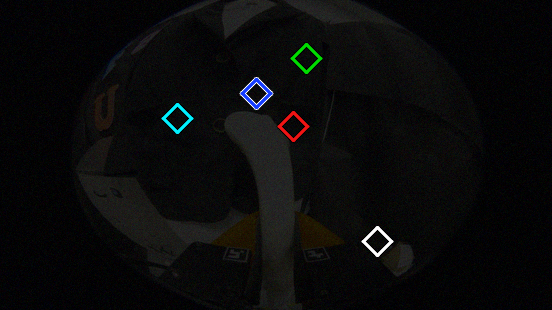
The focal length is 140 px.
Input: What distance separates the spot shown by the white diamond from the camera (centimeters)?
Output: 54.2 cm
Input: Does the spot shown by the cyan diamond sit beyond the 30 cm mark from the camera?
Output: no
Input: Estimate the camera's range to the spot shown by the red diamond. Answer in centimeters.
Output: 23.6 cm
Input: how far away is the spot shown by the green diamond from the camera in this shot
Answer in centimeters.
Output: 19.0 cm
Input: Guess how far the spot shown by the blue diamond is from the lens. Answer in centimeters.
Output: 19.1 cm
